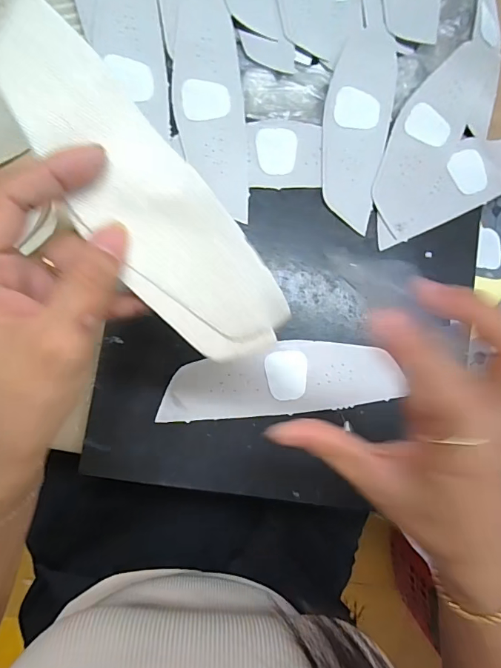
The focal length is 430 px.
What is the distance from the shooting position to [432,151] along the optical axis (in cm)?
36.6

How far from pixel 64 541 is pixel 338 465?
12.47 inches

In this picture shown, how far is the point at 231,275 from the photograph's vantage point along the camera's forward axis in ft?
0.68

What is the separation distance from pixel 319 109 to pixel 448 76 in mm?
124

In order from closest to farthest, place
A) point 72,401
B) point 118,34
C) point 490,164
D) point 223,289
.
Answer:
1. point 72,401
2. point 223,289
3. point 118,34
4. point 490,164

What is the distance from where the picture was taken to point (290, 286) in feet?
1.14

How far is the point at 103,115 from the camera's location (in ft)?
0.60

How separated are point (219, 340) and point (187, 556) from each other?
0.833 ft

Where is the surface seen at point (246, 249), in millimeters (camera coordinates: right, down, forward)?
(-2, -41, 207)

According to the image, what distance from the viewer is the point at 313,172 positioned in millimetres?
354

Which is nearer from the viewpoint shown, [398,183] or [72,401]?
[72,401]

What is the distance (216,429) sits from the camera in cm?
33.2

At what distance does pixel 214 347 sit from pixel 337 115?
0.25m

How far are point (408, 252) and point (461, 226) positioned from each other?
5.3 centimetres

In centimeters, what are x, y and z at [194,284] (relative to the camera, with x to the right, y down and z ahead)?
(-2.7, -2.3, 20.3)

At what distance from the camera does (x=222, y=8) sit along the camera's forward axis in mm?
359

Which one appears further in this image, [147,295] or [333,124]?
[333,124]

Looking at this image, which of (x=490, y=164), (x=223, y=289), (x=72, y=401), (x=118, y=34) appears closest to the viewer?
(x=72, y=401)

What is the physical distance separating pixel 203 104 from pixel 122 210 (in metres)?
0.21

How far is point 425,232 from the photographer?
363 millimetres

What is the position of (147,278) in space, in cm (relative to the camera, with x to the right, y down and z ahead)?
(-4.7, -2.5, 19.6)

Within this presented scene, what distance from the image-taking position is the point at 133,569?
0.37 meters

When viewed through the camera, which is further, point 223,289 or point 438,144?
point 438,144
